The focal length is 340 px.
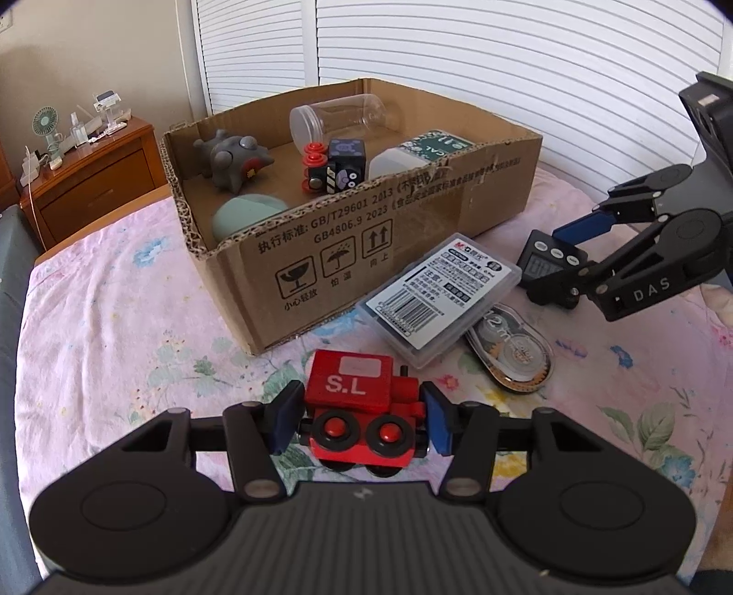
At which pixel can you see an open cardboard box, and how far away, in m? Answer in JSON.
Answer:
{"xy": [367, 238], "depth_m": 0.174}

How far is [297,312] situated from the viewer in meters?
0.178

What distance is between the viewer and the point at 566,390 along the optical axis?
16.4 cm

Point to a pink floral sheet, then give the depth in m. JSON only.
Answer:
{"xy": [101, 330], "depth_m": 0.194}

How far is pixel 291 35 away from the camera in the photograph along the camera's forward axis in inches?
24.91

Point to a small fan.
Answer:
[46, 126]

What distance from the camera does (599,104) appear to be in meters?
0.323

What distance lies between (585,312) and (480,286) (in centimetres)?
9.0

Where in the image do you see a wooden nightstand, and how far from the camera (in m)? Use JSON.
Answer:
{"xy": [92, 179], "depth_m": 0.704}

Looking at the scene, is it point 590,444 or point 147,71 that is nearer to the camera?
point 590,444

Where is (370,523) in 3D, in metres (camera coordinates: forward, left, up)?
(0.050, -0.001, -0.037)

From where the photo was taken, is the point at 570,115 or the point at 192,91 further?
the point at 192,91

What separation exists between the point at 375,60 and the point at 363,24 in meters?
0.084

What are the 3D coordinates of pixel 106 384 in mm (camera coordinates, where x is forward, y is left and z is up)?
(167, 161, -49)

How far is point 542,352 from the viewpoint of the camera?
17.2 cm

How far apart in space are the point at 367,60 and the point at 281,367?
2.089ft

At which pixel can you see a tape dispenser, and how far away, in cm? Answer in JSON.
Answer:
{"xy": [513, 350], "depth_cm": 17.2}

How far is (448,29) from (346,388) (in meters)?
0.570

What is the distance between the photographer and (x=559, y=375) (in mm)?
171

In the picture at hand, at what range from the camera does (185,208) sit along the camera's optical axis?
149 mm

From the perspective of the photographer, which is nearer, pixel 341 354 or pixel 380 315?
pixel 341 354

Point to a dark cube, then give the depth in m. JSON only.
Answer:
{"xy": [341, 167], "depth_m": 0.243}

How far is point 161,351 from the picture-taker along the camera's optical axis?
185 mm
